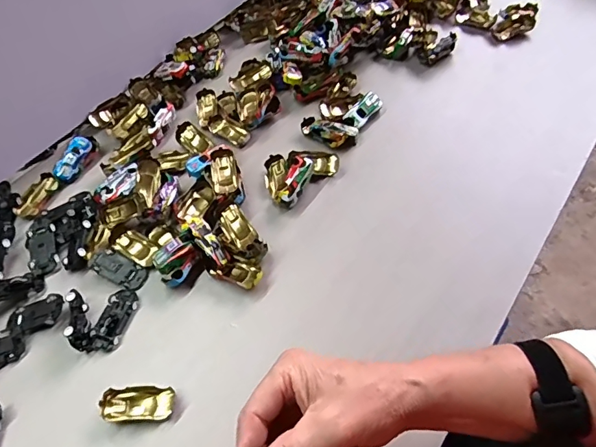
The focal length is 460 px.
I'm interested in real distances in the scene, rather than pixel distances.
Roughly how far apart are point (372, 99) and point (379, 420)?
1.432ft

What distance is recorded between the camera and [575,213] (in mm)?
1342

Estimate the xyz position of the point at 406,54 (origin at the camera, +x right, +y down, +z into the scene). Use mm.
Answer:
(160, -249, 660)

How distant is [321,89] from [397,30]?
16.7cm

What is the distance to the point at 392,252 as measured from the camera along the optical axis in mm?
537

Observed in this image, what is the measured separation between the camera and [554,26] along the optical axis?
33.92 inches

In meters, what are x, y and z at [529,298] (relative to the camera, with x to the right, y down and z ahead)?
(0.607, 0.195, 1.198)

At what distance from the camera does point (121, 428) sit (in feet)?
1.365

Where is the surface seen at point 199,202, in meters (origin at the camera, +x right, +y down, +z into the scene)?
(-0.116, -0.026, 0.537)

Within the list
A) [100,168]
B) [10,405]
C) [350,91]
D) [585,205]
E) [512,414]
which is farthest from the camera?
[585,205]

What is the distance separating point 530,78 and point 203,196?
18.58 inches

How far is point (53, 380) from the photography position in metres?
0.450

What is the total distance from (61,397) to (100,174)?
26.7 cm

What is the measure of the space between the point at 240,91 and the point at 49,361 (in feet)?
1.294

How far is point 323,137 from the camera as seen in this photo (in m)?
0.585

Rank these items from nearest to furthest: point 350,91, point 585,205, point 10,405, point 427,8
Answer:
point 10,405
point 350,91
point 427,8
point 585,205

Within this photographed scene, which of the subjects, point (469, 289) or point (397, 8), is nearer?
point (469, 289)

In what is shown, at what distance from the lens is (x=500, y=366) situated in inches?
12.34

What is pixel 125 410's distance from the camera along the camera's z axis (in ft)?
1.377

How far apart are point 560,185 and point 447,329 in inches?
8.75

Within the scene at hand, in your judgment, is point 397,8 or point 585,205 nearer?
point 397,8

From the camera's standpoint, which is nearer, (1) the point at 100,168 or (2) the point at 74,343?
(2) the point at 74,343

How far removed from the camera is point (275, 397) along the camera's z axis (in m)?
0.300
